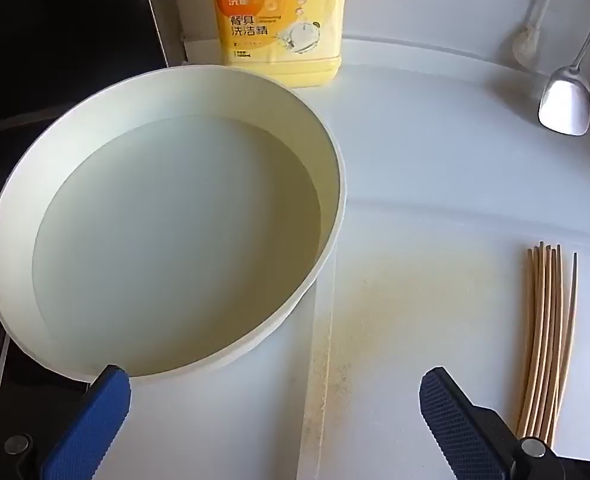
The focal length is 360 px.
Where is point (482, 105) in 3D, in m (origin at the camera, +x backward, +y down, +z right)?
(-0.413, -0.181, 0.250)

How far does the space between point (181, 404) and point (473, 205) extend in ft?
1.021

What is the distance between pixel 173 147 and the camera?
32.7 cm

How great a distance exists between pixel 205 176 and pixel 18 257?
0.184 meters

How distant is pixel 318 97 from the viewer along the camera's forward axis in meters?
0.401

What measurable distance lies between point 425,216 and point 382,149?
9.2cm

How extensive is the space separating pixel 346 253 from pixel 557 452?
249 mm

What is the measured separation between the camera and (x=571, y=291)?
0.876ft

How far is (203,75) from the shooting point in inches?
12.31

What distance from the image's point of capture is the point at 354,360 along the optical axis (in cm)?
24.2

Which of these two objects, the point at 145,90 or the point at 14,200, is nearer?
the point at 14,200

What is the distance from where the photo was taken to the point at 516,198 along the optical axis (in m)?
0.331

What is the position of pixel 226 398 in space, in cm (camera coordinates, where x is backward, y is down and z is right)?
(-23.5, 11.1, -4.8)

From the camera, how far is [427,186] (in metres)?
0.332

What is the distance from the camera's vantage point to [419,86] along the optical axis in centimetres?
42.3

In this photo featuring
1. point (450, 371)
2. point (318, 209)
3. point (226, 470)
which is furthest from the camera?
point (318, 209)

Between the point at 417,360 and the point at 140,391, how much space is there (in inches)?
8.10

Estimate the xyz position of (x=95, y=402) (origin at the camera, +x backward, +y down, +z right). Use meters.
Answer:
(-0.077, 0.042, -0.052)

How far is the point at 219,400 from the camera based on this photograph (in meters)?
0.234

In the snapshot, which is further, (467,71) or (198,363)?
(467,71)

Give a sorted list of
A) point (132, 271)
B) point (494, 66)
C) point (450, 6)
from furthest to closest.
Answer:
point (494, 66) > point (450, 6) > point (132, 271)

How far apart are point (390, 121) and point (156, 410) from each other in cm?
36.4

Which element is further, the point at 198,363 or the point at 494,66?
the point at 494,66
